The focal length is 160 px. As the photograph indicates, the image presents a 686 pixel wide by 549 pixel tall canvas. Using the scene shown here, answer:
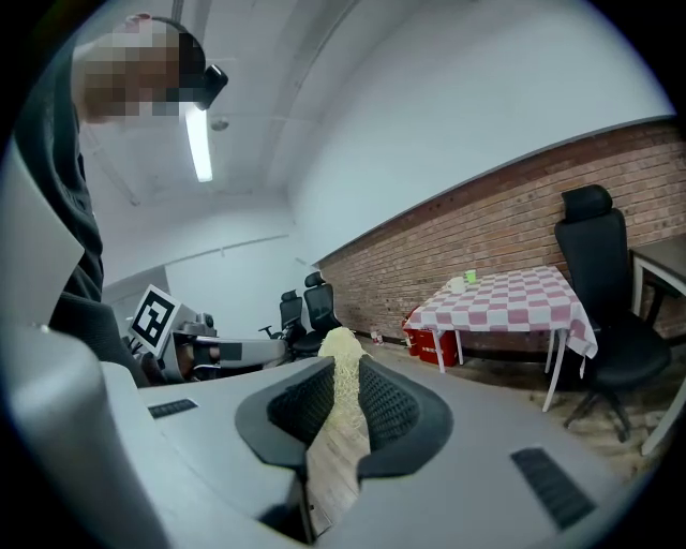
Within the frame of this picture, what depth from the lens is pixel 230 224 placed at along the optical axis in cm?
248.6

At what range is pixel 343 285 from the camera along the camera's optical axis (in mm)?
2683

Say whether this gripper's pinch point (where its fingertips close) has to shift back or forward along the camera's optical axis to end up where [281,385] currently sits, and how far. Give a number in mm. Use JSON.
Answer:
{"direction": "back", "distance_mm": 45}

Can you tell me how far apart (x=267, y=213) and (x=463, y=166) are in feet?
10.433

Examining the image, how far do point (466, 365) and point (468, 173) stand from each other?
61.70 inches

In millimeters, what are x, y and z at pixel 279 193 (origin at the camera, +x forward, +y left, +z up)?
(3070, 1429, 1775)

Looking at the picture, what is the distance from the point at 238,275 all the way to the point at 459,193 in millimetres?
3169

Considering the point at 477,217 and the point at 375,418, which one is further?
the point at 477,217

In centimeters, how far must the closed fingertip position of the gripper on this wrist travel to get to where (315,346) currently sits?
175.8

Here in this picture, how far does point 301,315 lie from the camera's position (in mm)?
2736

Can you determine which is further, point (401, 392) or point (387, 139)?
point (387, 139)

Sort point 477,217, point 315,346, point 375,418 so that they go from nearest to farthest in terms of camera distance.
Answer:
point 375,418 < point 477,217 < point 315,346

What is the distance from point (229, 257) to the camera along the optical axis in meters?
2.440

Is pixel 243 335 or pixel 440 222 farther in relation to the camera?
pixel 243 335

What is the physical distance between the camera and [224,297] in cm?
231.8

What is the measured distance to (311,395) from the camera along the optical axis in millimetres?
75

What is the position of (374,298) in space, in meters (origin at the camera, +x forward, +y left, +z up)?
(2.147, -0.378, -0.292)

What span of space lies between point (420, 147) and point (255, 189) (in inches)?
120.40

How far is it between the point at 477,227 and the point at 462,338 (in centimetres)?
100.2

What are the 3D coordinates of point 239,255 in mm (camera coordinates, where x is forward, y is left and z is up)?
(2539, 1885, 376)

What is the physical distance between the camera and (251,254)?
266.0 cm

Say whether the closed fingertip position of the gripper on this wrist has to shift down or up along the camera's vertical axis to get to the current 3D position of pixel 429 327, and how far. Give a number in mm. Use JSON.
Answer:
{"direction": "down", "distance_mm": 238}

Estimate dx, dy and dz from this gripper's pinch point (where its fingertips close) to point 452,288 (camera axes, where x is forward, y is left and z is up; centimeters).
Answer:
(84.2, -70.3, -2.5)

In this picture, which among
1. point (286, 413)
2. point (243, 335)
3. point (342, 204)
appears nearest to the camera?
point (286, 413)

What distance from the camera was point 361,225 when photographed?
5.768ft

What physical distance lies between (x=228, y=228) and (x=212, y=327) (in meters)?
3.121

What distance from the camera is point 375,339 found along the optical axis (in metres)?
2.204
